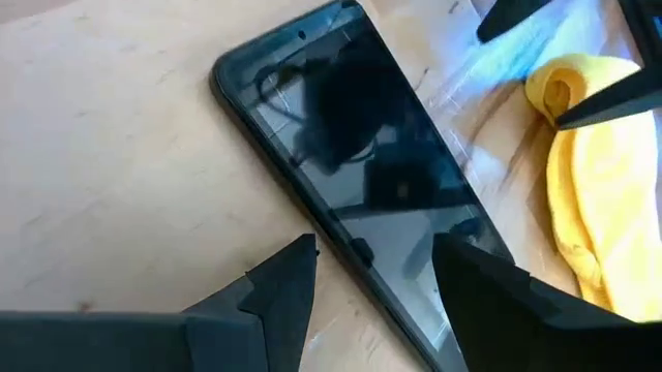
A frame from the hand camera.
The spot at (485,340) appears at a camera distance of 2.6 in.
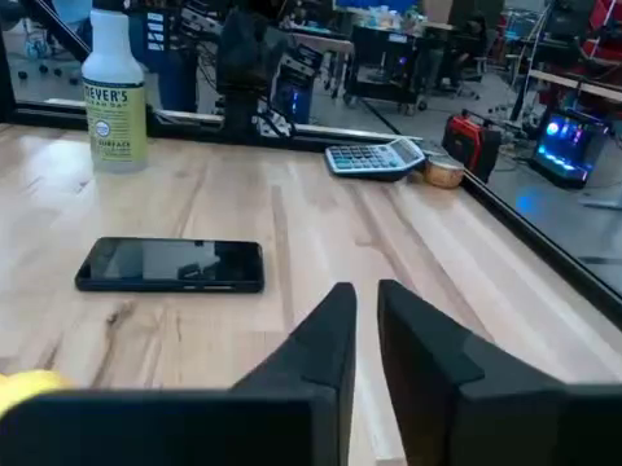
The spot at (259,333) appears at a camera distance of 12.4 in.
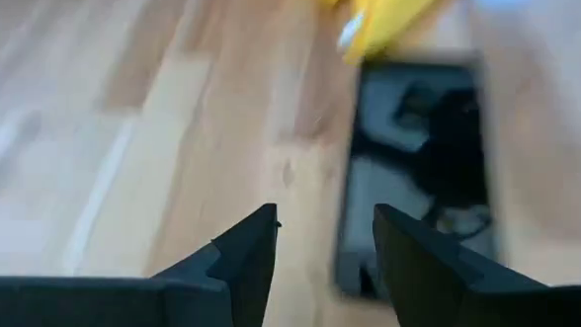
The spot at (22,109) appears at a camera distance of 9.3 in.
